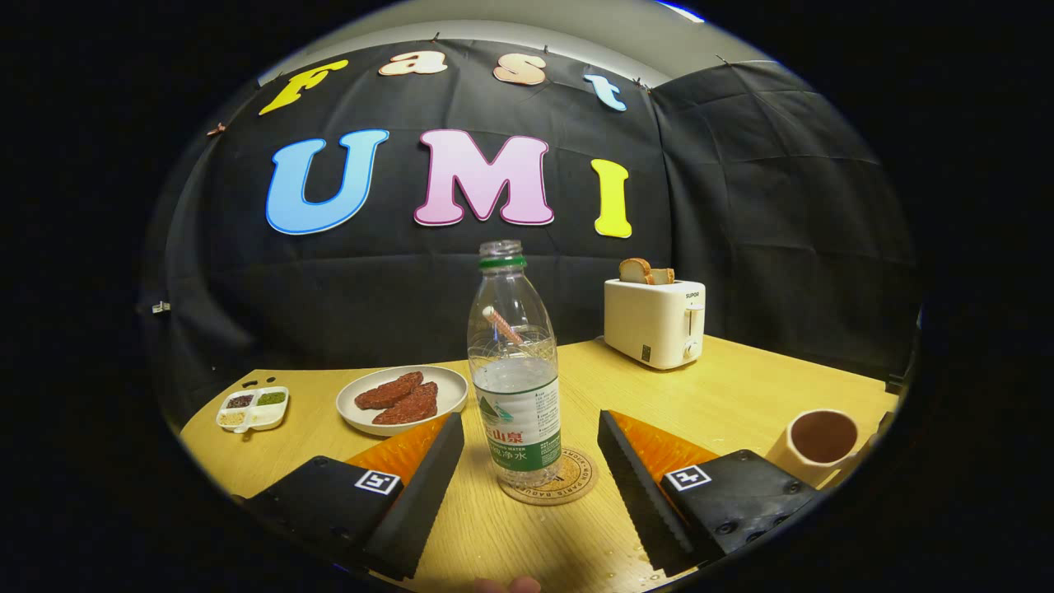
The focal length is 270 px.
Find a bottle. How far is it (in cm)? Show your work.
Pixel: (510, 328)
Opposite edges: (469, 366), (557, 360)
Size in the image = sqrt((557 - 469)**2 + (366 - 360)**2) = 88 px
Actual size ~ 5.8 cm
Depth = focal length * actual size / size in the image = 270 * 5.8 / 88 = 17.8 cm
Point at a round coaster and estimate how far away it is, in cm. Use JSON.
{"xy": [572, 483], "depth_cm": 19.1}
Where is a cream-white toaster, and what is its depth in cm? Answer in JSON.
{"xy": [653, 314], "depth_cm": 41.8}
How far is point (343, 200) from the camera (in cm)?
43.1
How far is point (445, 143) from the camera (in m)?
0.51
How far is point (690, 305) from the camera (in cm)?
40.0
